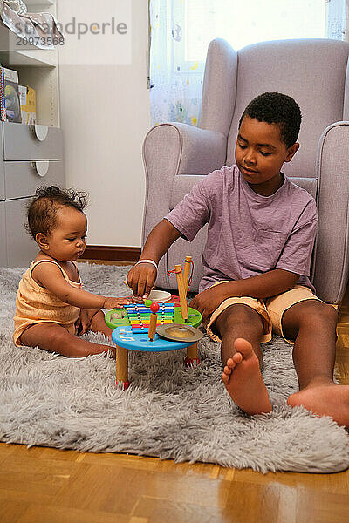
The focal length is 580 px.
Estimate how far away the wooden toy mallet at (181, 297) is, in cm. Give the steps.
Edge pixels: (177, 265), (186, 322)
Real size: about 11.3 cm
Size in pixels = sqrt((186 - 177)^2 + (322 - 265)^2) = 58 px
Distance = focal length * real size / size in pixels = 580 * 11.3 / 58 = 113.0 cm
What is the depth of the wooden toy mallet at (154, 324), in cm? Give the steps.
Edge pixels: (155, 302), (152, 340)
Real size: about 6.5 cm
Size in pixels = sqrt((155 - 152)^2 + (340 - 302)^2) = 38 px
Distance = focal length * real size / size in pixels = 580 * 6.5 / 38 = 99.2 cm
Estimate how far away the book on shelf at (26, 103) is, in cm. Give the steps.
Edge pixels: (26, 86), (29, 125)
Real size: about 16.3 cm
Size in pixels = sqrt((29 - 26)^2 + (125 - 86)^2) = 39 px
Distance = focal length * real size / size in pixels = 580 * 16.3 / 39 = 242.4 cm
